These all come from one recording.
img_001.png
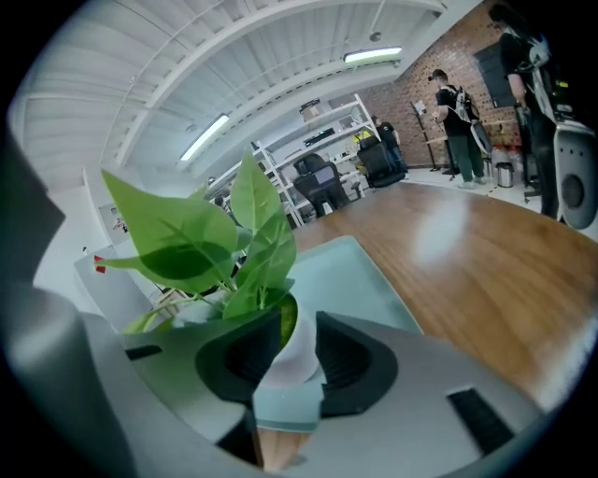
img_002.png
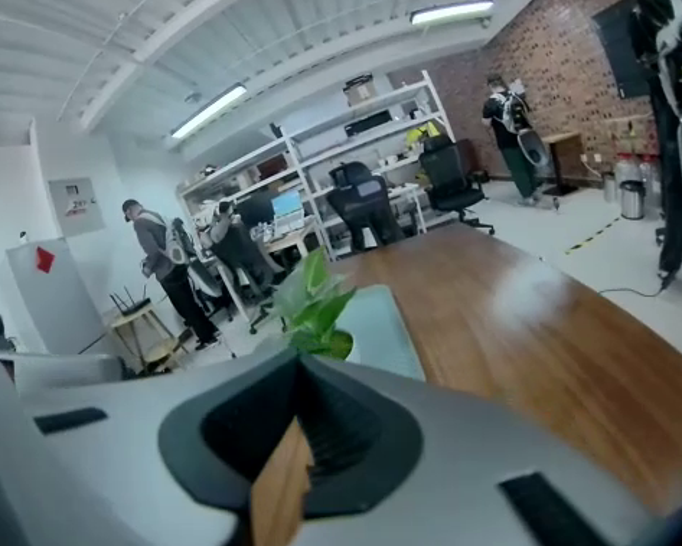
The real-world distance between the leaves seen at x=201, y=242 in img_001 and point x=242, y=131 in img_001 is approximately 12 feet.
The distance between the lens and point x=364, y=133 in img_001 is 8 feet.
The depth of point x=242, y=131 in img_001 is 8 feet.
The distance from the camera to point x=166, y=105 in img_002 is 6 feet.
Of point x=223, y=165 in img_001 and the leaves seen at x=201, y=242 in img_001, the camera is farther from point x=223, y=165 in img_001.
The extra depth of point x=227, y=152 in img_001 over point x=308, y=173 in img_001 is 5 feet.
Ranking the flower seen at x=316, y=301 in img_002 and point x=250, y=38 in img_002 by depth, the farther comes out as point x=250, y=38 in img_002.
